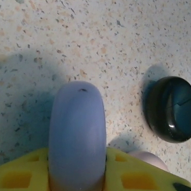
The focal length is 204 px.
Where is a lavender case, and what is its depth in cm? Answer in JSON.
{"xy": [76, 138], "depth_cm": 6.3}
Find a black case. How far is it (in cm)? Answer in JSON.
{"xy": [172, 109], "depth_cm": 13.7}
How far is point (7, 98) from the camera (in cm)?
9.5
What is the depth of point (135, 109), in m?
0.144
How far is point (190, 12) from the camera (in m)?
0.210
